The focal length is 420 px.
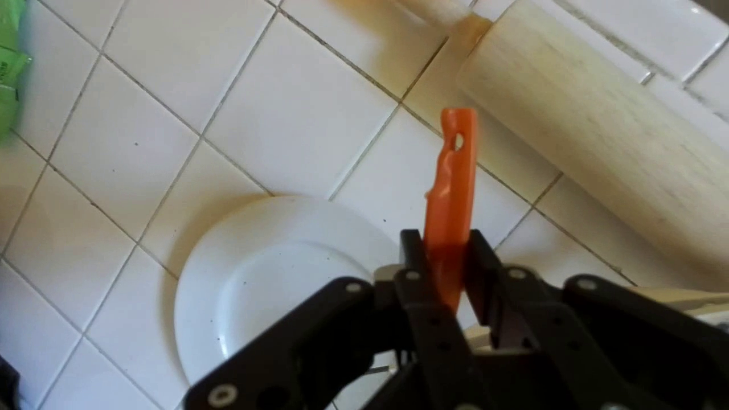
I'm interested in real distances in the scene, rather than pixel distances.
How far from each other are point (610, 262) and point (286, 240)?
0.711 feet

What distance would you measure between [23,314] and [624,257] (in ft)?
1.698

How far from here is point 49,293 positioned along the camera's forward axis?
1.281ft

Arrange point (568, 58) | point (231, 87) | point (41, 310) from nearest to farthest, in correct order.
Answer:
point (568, 58) < point (231, 87) < point (41, 310)

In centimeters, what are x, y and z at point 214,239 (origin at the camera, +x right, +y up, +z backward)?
(-11.5, -2.3, -31.2)

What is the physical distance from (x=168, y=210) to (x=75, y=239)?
0.345ft

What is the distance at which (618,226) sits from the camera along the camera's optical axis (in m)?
0.261

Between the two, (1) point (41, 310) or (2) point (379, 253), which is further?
(1) point (41, 310)

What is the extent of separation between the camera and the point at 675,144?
199 millimetres

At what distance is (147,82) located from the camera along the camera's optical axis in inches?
13.09

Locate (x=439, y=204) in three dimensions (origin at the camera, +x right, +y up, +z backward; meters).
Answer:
(0.028, 0.002, -0.160)

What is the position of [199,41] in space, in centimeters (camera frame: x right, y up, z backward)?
(-12.7, 12.6, -31.6)

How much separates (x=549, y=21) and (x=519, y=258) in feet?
0.476

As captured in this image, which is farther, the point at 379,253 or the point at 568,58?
the point at 379,253

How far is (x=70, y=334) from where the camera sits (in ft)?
1.279

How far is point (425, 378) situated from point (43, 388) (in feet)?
1.597

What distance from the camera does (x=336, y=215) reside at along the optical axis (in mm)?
283

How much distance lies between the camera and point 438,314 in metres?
0.100

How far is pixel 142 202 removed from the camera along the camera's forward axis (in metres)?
0.350

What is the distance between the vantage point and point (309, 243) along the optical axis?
0.300 metres

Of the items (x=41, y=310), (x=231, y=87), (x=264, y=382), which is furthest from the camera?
(x=41, y=310)

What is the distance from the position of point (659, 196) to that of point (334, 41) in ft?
0.710

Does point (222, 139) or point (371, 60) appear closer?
point (371, 60)
